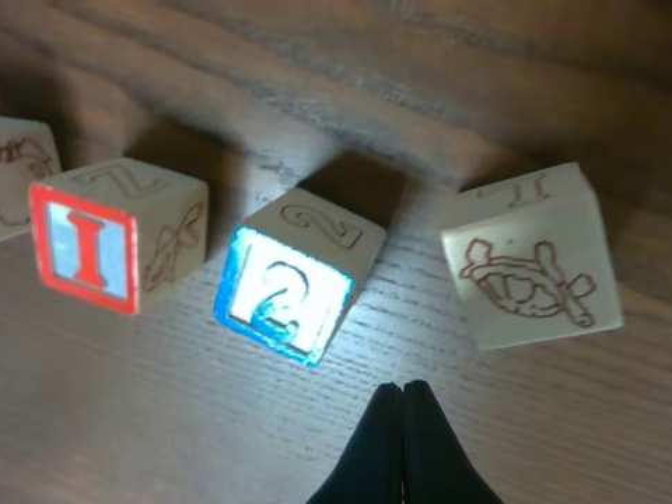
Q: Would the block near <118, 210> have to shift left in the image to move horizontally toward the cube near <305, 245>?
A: no
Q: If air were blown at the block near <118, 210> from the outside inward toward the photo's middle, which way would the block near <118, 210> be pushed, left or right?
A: right
